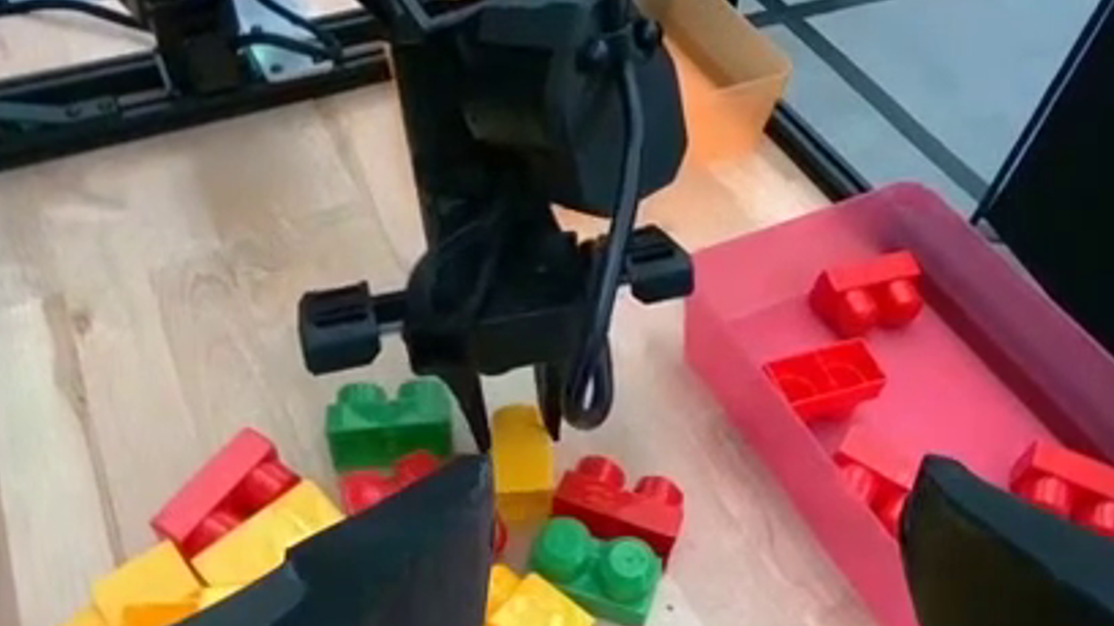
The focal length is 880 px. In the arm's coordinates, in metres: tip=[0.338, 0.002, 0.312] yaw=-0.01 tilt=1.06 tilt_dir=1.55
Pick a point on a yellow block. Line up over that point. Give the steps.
Yellow block: pixel (524, 461)
Spot straight below the gripper: below the picture
Gap right in the picture: about -0.054 m
Gap up in the picture: about 0.178 m
Picture right, in the arm's axes = (cos(yaw), sin(yaw)) = (cos(-0.01), sin(-0.01)) = (1.000, -0.010)
Picture up, in the arm's axes = (-sin(yaw), cos(yaw)) = (0.010, 1.000)
Move = gap right * picture right + gap up * picture up = -0.054 * (1.000, -0.010) + 0.178 * (0.010, 1.000) = (-0.052, 0.179) m
Target = tip + move = (0.338, 0.002) + (-0.052, 0.179) = (0.286, 0.181) m
Distance to move = sqrt((-0.052)^2 + 0.179^2) = 0.186 m
Lined up already (within 0.02 m)? 0.186 >= 0.02, so no
